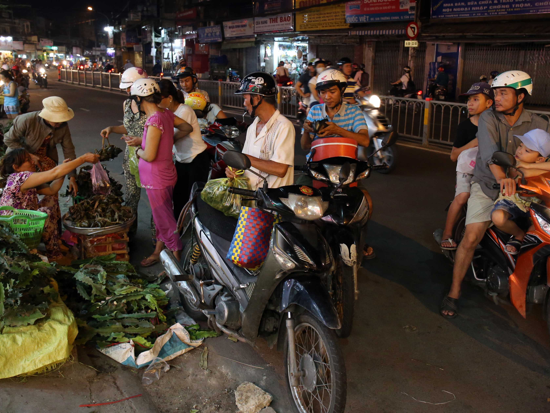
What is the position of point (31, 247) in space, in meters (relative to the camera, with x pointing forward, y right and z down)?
(4.27, -2.05, 0.34)

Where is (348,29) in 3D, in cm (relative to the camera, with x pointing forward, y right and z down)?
(2034, 291, -707)

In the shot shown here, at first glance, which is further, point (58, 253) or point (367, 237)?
point (367, 237)

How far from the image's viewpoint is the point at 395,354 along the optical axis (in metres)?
3.79

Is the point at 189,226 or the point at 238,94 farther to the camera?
the point at 189,226

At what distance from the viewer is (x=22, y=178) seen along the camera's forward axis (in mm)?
4543

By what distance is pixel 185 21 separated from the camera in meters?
34.8

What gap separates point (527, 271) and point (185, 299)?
2.63 meters

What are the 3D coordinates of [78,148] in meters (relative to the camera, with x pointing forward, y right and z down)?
(11.52, -4.45, -1.32)

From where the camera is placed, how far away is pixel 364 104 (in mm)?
8821

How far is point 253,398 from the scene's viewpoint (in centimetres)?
317

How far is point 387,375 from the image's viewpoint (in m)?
3.54

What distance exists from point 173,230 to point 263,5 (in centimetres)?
2559

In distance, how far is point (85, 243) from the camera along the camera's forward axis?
4.89 meters

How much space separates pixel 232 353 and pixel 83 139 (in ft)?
34.0

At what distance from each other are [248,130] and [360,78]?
13431mm

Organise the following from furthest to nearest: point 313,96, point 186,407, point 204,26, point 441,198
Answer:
1. point 204,26
2. point 313,96
3. point 441,198
4. point 186,407

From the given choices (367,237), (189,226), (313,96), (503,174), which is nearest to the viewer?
(503,174)

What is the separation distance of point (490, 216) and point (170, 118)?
2.97 m

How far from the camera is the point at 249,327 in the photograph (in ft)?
10.8

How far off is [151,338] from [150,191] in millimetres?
1594

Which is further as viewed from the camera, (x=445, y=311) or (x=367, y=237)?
(x=367, y=237)

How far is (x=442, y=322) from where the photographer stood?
427 centimetres
